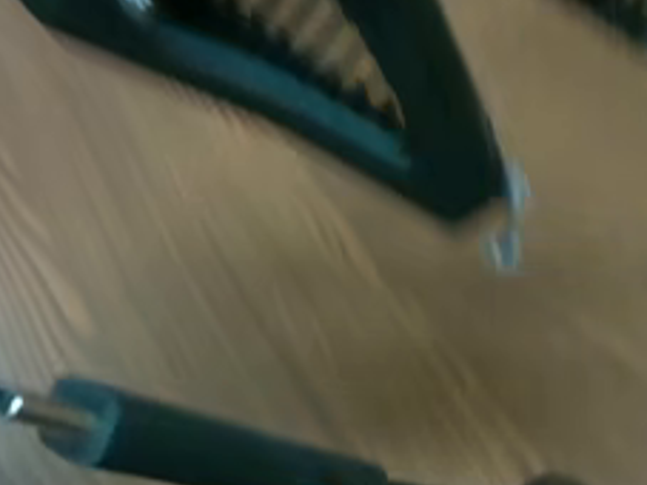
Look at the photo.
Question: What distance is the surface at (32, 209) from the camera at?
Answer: roughly 66.2 cm

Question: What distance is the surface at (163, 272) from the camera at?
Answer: roughly 59.1 cm

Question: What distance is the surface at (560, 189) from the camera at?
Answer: roughly 53.3 cm

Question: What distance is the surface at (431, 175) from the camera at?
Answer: roughly 14.3 cm

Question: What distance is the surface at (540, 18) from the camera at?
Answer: roughly 62.7 cm

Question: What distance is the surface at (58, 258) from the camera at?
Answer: roughly 62.6 cm

